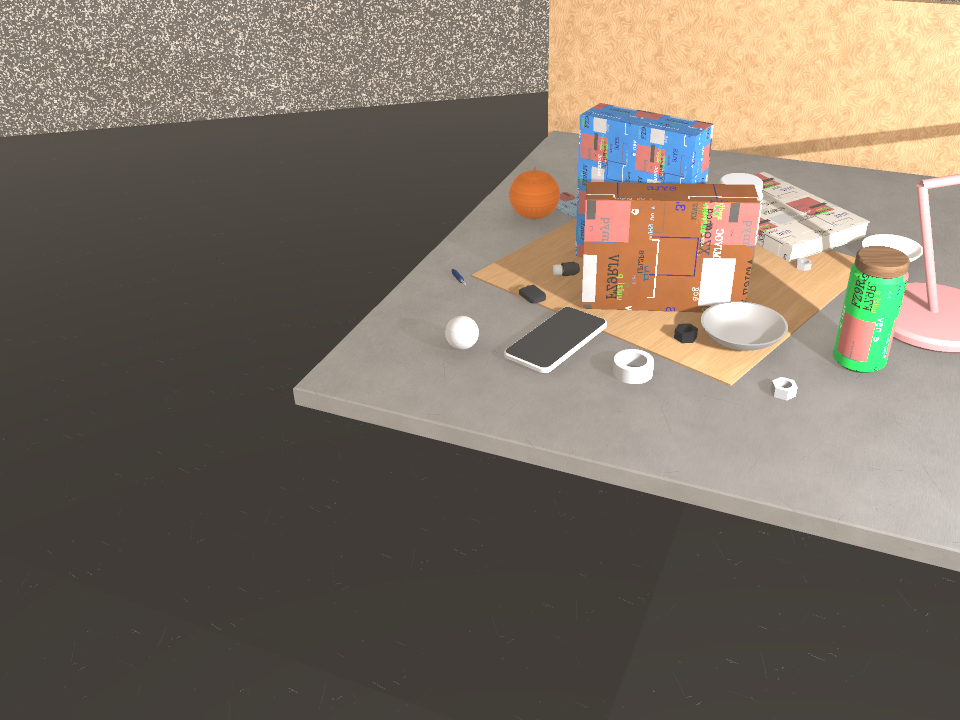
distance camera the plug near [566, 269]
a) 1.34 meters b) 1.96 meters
a)
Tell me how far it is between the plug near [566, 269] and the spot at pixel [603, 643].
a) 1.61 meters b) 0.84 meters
b)
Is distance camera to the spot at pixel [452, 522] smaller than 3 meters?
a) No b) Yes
b)
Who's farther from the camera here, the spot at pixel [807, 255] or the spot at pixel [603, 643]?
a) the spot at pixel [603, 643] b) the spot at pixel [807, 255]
a)
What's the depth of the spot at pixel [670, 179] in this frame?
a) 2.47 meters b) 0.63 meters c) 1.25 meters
c)
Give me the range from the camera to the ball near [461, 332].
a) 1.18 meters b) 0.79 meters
a)
